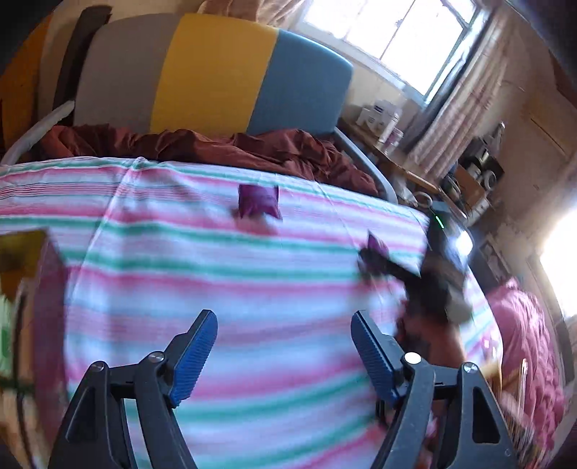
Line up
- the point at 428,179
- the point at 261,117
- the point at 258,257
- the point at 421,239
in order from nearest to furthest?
the point at 258,257
the point at 421,239
the point at 261,117
the point at 428,179

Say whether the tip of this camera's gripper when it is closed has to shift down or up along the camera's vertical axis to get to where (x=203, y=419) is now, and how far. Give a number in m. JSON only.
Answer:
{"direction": "down", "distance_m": 0.088}

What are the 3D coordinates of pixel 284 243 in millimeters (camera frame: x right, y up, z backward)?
(2, 11, -282)

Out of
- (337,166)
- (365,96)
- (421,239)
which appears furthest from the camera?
(365,96)

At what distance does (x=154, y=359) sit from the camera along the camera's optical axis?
68mm

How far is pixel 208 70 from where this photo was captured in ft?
1.795

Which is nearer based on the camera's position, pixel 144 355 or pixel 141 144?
pixel 144 355

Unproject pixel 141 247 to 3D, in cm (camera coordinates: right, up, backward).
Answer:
(-14.6, 0.4, -19.4)

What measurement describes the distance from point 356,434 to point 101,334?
0.243 meters

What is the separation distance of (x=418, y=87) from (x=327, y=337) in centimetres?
175.7

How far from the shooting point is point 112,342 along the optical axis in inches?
5.12

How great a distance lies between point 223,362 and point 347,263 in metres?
0.216

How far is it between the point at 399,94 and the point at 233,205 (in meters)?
1.478

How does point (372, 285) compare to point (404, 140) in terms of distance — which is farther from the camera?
point (404, 140)

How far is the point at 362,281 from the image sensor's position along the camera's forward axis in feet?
0.959

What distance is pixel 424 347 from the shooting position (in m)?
0.170

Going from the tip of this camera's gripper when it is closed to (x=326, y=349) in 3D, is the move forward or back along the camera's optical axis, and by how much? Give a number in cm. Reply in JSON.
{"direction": "forward", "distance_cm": 7.3}

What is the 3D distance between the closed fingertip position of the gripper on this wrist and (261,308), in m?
0.083

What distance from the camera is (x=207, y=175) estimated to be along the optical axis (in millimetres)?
309

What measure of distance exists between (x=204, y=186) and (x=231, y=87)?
0.598 meters

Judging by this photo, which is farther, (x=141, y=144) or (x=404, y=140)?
(x=404, y=140)

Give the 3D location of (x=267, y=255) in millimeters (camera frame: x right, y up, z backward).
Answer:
(-18, -5, -256)

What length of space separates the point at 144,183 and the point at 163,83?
0.603 meters

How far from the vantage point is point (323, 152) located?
57.9cm

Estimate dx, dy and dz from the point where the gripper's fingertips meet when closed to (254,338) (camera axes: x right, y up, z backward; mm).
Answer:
(-25, -42, -54)

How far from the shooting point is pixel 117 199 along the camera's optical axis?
216mm

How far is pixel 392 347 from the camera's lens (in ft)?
0.258
